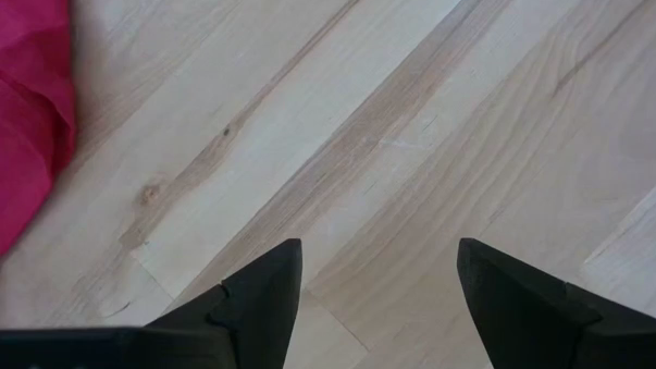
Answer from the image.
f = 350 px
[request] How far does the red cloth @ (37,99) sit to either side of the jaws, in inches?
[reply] left: 6.8 inches
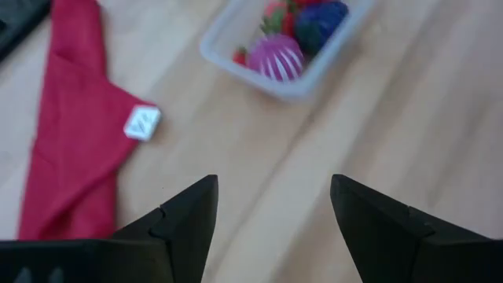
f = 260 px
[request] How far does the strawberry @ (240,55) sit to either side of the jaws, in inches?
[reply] left: 1.0 inches
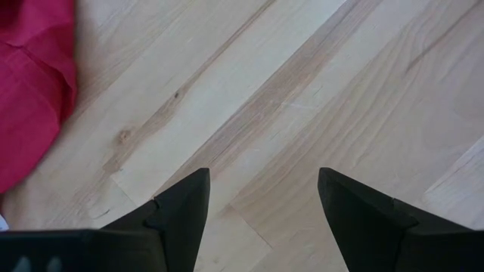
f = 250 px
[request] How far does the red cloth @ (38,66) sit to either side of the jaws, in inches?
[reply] left: 6.5 inches
